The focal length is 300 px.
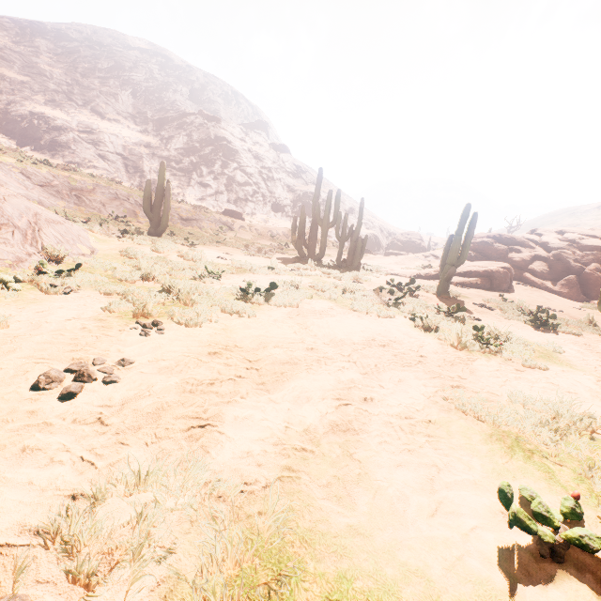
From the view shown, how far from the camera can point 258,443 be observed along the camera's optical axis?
7.65 ft

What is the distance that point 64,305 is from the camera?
476 cm

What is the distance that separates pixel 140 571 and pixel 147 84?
85562mm

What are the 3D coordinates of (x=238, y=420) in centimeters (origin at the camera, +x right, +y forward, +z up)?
(-54, 258, -103)

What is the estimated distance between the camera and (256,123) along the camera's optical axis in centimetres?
6731

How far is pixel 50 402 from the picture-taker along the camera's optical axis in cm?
245

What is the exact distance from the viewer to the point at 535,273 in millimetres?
19031

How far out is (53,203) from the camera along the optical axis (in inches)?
676

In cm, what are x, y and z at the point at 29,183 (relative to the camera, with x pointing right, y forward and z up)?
(-1535, 1703, 663)

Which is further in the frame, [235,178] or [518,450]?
[235,178]

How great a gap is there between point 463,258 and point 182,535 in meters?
12.3

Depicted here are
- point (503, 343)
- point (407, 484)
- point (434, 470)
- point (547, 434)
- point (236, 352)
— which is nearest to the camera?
point (407, 484)

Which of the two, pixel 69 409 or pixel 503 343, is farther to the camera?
pixel 503 343

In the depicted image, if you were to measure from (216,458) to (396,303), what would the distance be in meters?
7.42

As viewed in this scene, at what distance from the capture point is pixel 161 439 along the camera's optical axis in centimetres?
223

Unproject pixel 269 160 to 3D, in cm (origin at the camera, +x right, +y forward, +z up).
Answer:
(-578, 5522, 2580)

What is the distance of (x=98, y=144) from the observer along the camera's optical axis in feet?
140

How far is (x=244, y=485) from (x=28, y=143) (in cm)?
5496

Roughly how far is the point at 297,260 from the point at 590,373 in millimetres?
14190

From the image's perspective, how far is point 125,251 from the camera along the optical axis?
9.76m

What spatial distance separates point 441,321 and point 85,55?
90732 millimetres

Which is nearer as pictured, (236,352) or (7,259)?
(236,352)

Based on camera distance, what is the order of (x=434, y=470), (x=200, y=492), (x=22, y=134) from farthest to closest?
(x=22, y=134) → (x=434, y=470) → (x=200, y=492)
